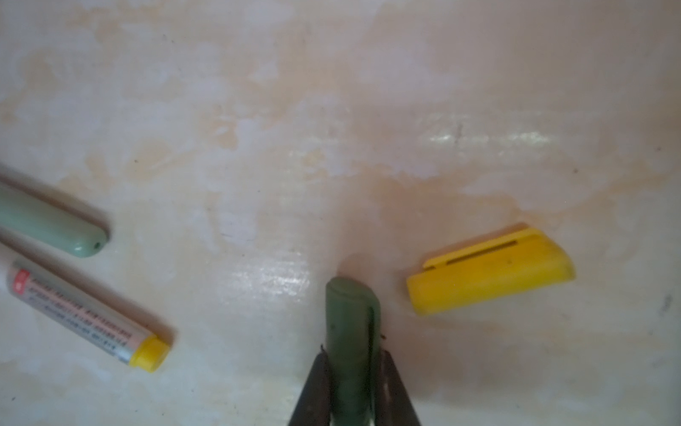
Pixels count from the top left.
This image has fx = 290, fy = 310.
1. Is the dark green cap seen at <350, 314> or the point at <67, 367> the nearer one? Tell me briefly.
Should be the dark green cap seen at <350, 314>.
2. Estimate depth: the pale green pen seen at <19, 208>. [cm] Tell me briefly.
Roughly 9.6 cm from the viewpoint.
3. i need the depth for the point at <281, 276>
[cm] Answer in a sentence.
I'd estimate 9.6 cm.
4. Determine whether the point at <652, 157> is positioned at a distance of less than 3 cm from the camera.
No
